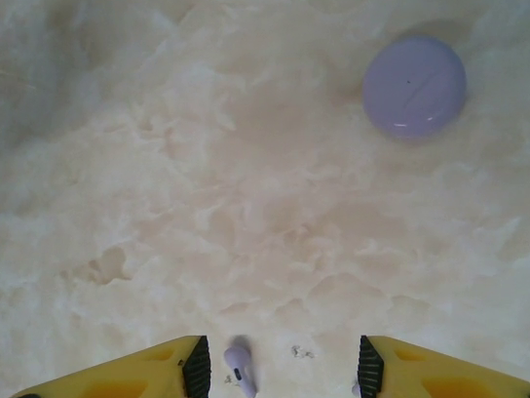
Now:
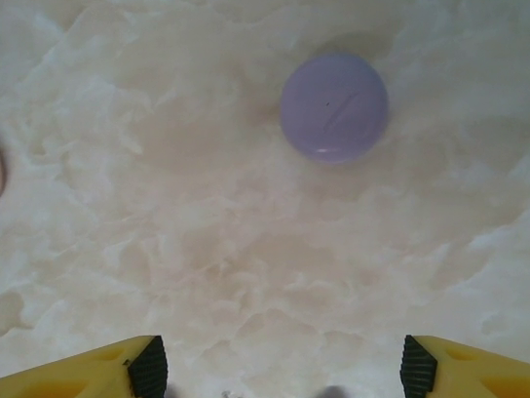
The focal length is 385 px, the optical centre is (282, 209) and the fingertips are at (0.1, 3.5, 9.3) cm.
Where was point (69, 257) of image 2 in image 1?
[166, 218]
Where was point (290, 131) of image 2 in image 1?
[371, 109]
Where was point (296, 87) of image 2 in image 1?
[379, 68]
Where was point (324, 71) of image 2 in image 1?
[406, 53]
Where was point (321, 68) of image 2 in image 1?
[404, 50]
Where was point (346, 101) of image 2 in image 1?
[425, 80]
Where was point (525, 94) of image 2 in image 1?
out of view
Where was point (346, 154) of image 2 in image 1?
[422, 131]
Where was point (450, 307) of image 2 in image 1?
[518, 279]
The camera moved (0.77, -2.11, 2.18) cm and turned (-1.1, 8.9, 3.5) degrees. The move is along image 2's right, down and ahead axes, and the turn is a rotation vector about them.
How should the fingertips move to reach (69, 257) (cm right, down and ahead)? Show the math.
In image 1: (166, 218)
Lens distortion: small
Without the rotation = (166, 218) rotated by (1.1, -8.9, -3.5) degrees = (98, 220)
Parallax in y = 220 - 257 = -37 px
Pixels from centre = 220 - 209 = 11 px
Depth = (focal length · move down - pixels from centre · move ahead) / parallax = (385 · (-2.11) - 11 · 2.18) / (-37) = (-812.35 - 23.98) / (-37) = -836.33 / (-37) = 22.6 cm
Right of the camera ≈ -12.7 cm
Down from the camera ≈ 2.8 cm
From the fingertips = (right, down, depth) - fingertips = (-12.7, 2.8, 22.6) - (0.1, 3.5, 9.3) = (-12.8, -0.7, 13.3) cm
Would the fingertips close on that exact spot? no
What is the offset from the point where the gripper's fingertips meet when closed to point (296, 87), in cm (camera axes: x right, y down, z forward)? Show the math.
In image 1: (379, 68)
Lens distortion: small
Without the rotation = (379, 68) rotated by (1.1, -8.9, -3.5) degrees = (309, 59)
Parallax in y = 59 - 87 = -28 px
Pixels from centre = 59 - 209 = -150 px
Depth = (focal length · move down - pixels from centre · move ahead) / parallax = (385 · (-2.11) - (-150) · 2.18) / (-28) = (-812.35 - (-327)) / (-28) = -485.35 / (-28) = 17.3 cm
Right of the camera = (x - centre x) · depth / focal length = (296 - 282) · 17.3 / 385 = 0.6 cm
Down from the camera = (y - centre y) · depth / focal length = (87 - 209) · 17.3 / 385 = -5.5 cm
From the fingertips = (right, down, depth) - fingertips = (0.6, -5.5, 17.3) - (0.1, 3.5, 9.3) = (0.5, -9.0, 8.0) cm
Would the fingertips close on that exact spot? no
